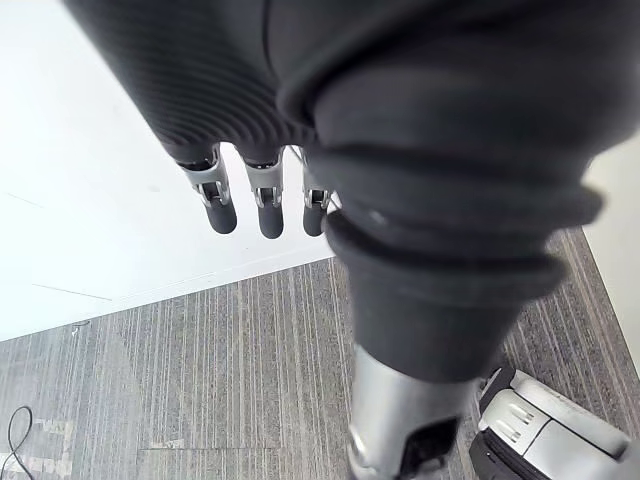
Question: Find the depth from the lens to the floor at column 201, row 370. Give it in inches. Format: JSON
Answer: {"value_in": 26.9}

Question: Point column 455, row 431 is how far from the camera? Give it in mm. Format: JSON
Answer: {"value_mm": 95}

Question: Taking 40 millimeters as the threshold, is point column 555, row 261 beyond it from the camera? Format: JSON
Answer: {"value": true}

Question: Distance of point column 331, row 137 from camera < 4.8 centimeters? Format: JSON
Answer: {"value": false}

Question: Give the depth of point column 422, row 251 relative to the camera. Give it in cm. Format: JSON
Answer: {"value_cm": 7.1}

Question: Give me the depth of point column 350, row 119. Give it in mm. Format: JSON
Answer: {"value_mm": 65}

